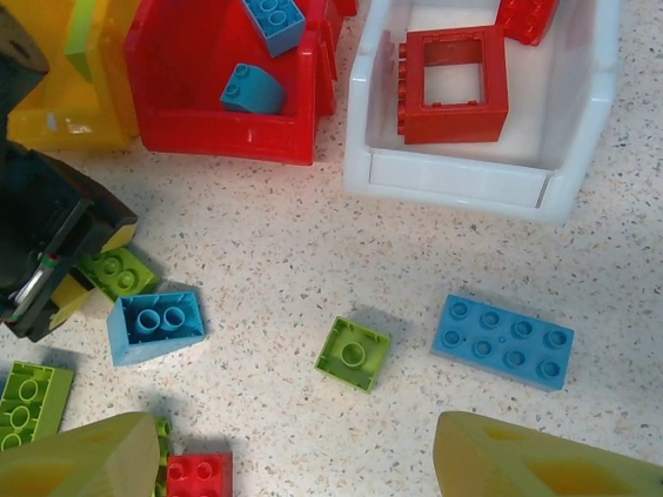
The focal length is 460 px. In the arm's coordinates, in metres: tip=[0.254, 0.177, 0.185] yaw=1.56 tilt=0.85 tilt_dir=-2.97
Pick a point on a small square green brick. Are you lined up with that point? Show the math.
Small square green brick: at (353, 354)
Spot straight below the gripper: (359, 440)
Offset right in the image ~ 0.001 m
Offset up in the image ~ 0.043 m
Image right, in the arm's axes = (cos(yaw), sin(yaw)) = (cos(1.56), sin(1.56)) = (0.011, 1.000)
Image up, in the arm's axes = (-sin(yaw), cos(yaw)) = (-1.000, 0.011)
Move = offset right * image right + offset up * image up = 0.001 * (0.011, 1.000) + 0.043 * (-1.000, 0.011) = (-0.043, 0.001) m
New position = tip + move = (0.254, 0.177) + (-0.043, 0.001) = (0.211, 0.178) m
Length of the move = sqrt((-0.043)**2 + 0.001**2) = 0.043 m
Lined up (within 0.02 m)? 0.043 >= 0.02, so no
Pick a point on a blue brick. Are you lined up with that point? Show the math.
Blue brick: at (154, 324)
Spot straight below the gripper: (359, 440)
Offset right in the image ~ -0.118 m
Offset up in the image ~ 0.066 m
Image right, in the arm's axes = (cos(yaw), sin(yaw)) = (cos(1.56), sin(1.56)) = (0.011, 1.000)
Image up, in the arm's axes = (-sin(yaw), cos(yaw)) = (-1.000, 0.011)
Move = offset right * image right + offset up * image up = -0.118 * (0.011, 1.000) + 0.066 * (-1.000, 0.011) = (-0.067, -0.117) m
New position = tip + move = (0.254, 0.177) + (-0.067, -0.117) = (0.187, 0.060) m
Length of the move = sqrt((-0.067)**2 + (-0.117)**2) = 0.135 m
Lined up (within 0.02 m)? 0.135 >= 0.02, so no
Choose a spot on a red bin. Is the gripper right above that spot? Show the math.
Red bin: at (228, 136)
Spot straight below the gripper: (359, 440)
Offset right in the image ~ -0.067 m
Offset up in the image ~ 0.178 m
Image right, in the arm's axes = (cos(yaw), sin(yaw)) = (cos(1.56), sin(1.56)) = (0.011, 1.000)
Image up, in the arm's axes = (-sin(yaw), cos(yaw)) = (-1.000, 0.011)
Move = offset right * image right + offset up * image up = -0.067 * (0.011, 1.000) + 0.178 * (-1.000, 0.011) = (-0.179, -0.065) m
New position = tip + move = (0.254, 0.177) + (-0.179, -0.065) = (0.075, 0.112) m
Length of the move = sqrt((-0.179)**2 + (-0.065)**2) = 0.190 m
Lined up (within 0.02 m)? 0.190 >= 0.02, so no
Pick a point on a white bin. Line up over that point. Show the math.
White bin: at (457, 178)
Spot straight below the gripper: (359, 440)
Offset right in the image ~ 0.064 m
Offset up in the image ~ 0.131 m
Image right, in the arm's axes = (cos(yaw), sin(yaw)) = (cos(1.56), sin(1.56)) = (0.011, 1.000)
Image up, in the arm's axes = (-sin(yaw), cos(yaw)) = (-1.000, 0.011)
Move = offset right * image right + offset up * image up = 0.064 * (0.011, 1.000) + 0.131 * (-1.000, 0.011) = (-0.130, 0.065) m
New position = tip + move = (0.254, 0.177) + (-0.130, 0.065) = (0.124, 0.242) m
Length of the move = sqrt((-0.130)**2 + 0.065**2) = 0.145 m
Lined up already (within 0.02 m)? 0.145 >= 0.02, so no
